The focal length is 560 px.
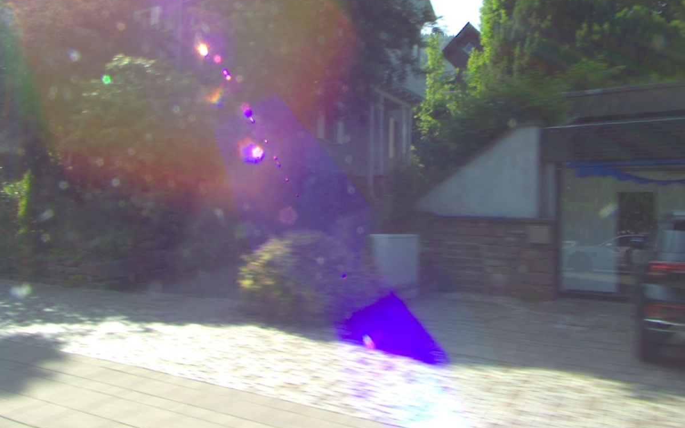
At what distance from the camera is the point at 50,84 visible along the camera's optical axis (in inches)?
563

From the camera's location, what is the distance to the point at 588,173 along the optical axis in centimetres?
1042

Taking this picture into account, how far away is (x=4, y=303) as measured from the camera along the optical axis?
8463 millimetres

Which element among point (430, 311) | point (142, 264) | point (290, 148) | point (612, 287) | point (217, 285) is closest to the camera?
point (430, 311)

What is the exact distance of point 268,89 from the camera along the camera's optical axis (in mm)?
14988

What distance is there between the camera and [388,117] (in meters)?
25.0

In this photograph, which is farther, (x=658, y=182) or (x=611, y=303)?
(x=658, y=182)

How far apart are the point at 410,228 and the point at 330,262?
4162 mm

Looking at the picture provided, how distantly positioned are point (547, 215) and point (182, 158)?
287 inches

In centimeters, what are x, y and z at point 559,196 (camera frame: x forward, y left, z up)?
(1080, -403, 32)

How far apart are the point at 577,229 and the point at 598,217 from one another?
0.46 metres

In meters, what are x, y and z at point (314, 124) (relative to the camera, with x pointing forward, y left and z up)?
(19.45, 0.99, 3.02)

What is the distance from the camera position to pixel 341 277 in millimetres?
7979

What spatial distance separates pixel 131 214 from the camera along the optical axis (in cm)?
1139

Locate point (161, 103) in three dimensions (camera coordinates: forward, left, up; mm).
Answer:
(11479, 3812, 2227)

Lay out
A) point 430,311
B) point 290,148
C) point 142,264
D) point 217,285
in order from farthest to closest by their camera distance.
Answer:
point 290,148 > point 142,264 > point 217,285 > point 430,311

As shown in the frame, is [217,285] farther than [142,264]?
No

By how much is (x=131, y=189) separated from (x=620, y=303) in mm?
9496

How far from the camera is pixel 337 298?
25.0 ft

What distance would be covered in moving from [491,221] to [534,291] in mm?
1441

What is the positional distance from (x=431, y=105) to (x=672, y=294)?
3795cm

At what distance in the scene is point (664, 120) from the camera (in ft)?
37.5

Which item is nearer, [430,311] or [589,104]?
[430,311]
